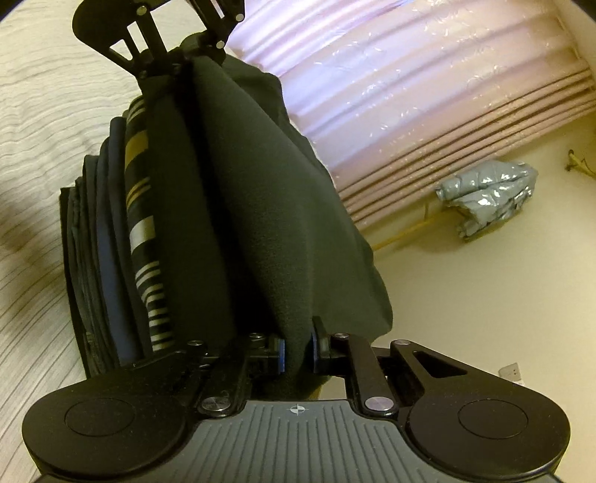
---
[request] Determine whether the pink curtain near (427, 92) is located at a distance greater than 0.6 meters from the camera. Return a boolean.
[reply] true
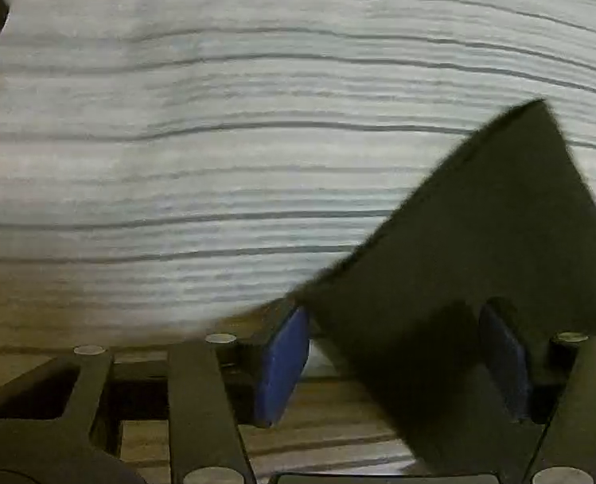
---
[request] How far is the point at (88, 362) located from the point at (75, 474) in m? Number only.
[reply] 0.03
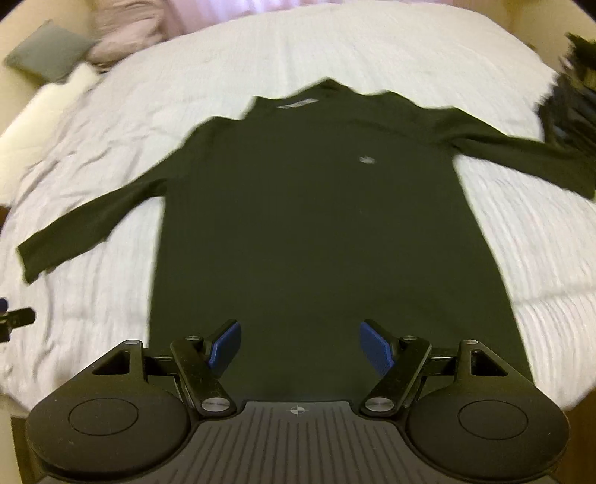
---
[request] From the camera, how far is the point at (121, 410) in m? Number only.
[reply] 0.05
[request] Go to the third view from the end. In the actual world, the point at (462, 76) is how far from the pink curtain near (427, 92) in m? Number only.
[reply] 0.28
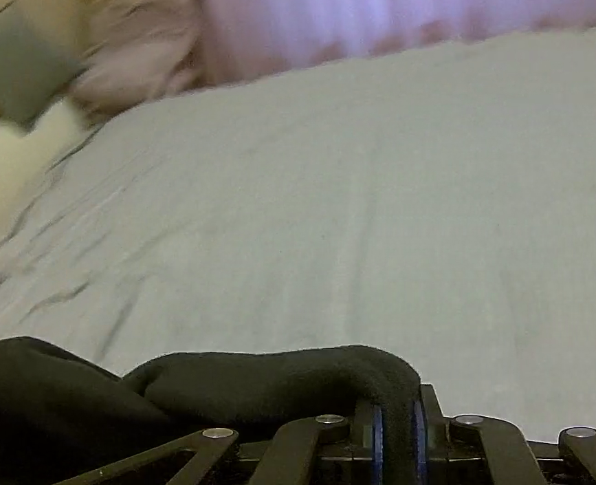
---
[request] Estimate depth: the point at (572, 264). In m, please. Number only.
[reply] 0.41
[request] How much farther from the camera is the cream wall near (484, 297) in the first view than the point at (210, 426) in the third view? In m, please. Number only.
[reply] 1.15
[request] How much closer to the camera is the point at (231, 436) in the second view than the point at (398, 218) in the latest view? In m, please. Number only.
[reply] 0.47
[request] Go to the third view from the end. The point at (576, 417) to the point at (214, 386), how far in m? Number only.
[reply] 0.05
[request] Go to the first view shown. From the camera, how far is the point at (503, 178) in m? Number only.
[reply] 1.27
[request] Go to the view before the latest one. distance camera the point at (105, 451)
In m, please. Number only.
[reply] 0.04
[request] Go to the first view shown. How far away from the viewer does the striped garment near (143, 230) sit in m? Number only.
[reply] 0.18
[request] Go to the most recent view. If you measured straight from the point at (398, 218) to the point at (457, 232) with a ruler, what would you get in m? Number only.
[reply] 0.07
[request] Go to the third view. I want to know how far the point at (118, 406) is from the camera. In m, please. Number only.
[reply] 0.05
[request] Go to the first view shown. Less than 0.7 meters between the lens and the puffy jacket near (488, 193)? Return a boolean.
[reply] false
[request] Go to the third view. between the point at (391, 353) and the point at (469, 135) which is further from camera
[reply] point at (469, 135)
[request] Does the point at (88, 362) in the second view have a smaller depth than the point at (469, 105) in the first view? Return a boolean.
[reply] true
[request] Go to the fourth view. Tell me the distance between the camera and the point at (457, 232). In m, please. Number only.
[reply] 0.50
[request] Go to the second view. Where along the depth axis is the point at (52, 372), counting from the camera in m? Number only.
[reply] 0.09
